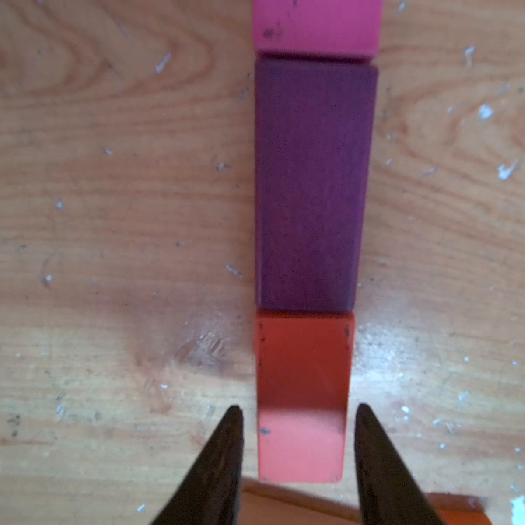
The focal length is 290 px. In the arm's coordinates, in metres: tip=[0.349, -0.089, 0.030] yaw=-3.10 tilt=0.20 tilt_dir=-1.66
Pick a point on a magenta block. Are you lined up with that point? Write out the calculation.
Magenta block: at (317, 23)
Where the gripper would land: (299, 419)
Gap right in the picture ≈ 0.004 m
Gap up in the picture ≈ 0.103 m
Picture right, in the arm's axes = (cos(yaw), sin(yaw)) = (cos(-3.10), sin(-3.10)) = (-0.999, -0.042)
Picture up, in the arm's axes = (-sin(yaw), cos(yaw)) = (0.042, -0.999)
Move = gap right * picture right + gap up * picture up = 0.004 * (-0.999, -0.042) + 0.103 * (0.042, -0.999) = (0.000, -0.103) m
New position = tip + move = (0.349, -0.089) + (0.000, -0.103) = (0.349, -0.192) m
Distance to move = sqrt(0.000^2 + (-0.103)^2) = 0.103 m
Lined up (within 0.02 m)? 0.103 >= 0.02, so no
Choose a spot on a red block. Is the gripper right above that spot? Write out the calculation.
Red block: at (300, 396)
Where the gripper would land: (299, 419)
Gap right in the picture ≈ 0.000 m
Gap up in the picture ≈ 0.012 m
Picture right, in the arm's axes = (cos(yaw), sin(yaw)) = (cos(-3.10), sin(-3.10)) = (-0.999, -0.042)
Picture up, in the arm's axes = (-sin(yaw), cos(yaw)) = (0.042, -0.999)
Move = gap right * picture right + gap up * picture up = 0.000 * (-0.999, -0.042) + 0.012 * (0.042, -0.999) = (0.001, -0.012) m
New position = tip + move = (0.349, -0.089) + (0.001, -0.012) = (0.350, -0.101) m
Distance to move = sqrt(0.001^2 + (-0.012)^2) = 0.012 m
Lined up (within 0.02 m)? 0.012 < 0.02, so yes
